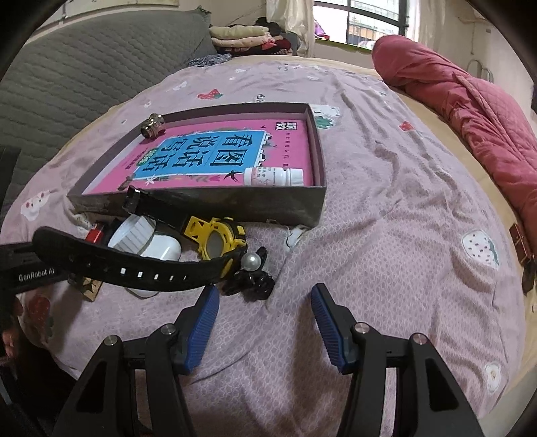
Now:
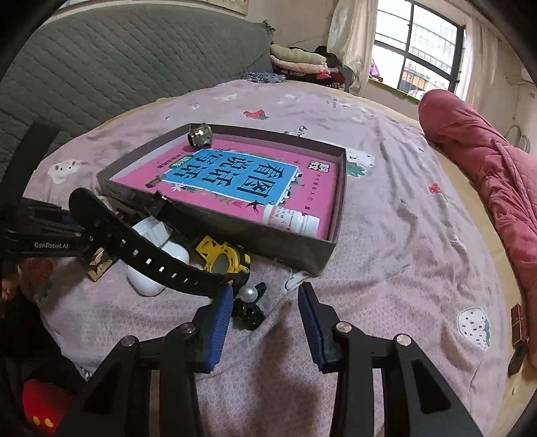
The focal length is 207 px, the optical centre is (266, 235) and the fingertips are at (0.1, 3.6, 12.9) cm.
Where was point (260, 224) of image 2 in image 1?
[245, 186]
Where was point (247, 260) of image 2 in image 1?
[241, 231]
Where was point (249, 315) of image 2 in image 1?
[259, 283]
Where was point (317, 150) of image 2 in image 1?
[280, 111]
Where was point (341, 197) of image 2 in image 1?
[317, 147]
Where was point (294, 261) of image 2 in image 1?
[288, 218]
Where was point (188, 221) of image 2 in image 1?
[169, 207]
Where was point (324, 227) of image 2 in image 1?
[308, 176]
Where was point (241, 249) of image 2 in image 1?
[232, 221]
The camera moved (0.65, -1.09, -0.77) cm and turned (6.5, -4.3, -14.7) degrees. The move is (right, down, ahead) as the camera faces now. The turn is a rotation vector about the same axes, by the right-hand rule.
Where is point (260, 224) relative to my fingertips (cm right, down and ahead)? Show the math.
In image 1: (245, 186)
Lens distortion: too large to triangulate
Depth ≈ 15.1 cm
Right of the camera = (x - centre x) · depth / focal length = (260 - 266) · 15.1 / 207 = -0.4 cm
Down from the camera = (y - centre y) · depth / focal length = (224 - 235) · 15.1 / 207 = -0.8 cm
From the fingertips = (right, down, depth) - fingertips = (-0.4, -0.8, 15.1) - (0.1, 3.6, 12.9) = (-0.5, -4.4, 2.2) cm
Would the fingertips close on that exact spot? no
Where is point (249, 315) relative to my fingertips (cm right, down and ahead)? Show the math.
In image 1: (259, 283)
Lens distortion: small
Corrected for the turn = (259, 283) rotated by (-6.5, 4.3, 14.7) degrees = (259, 307)
Disparity in x = 259 - 249 = 10 px
Pixels from centre = 259 - 266 = -7 px
Depth = (focal length · move right - pixels from centre · move ahead) / disparity = (207 · 0.65 - (-7) · (-0.77)) / 10 = (134.55 - 5.39) / 10 = 129.16 / 10 = 12.9 cm
Right of the camera ≈ -1.1 cm
Down from the camera ≈ 5.4 cm
From the fingertips = (right, down, depth) - fingertips = (-1.1, 5.4, 12.9) - (0.1, 3.6, 12.9) = (-1.2, 1.8, 0.0) cm
Would the fingertips close on that exact spot? maybe
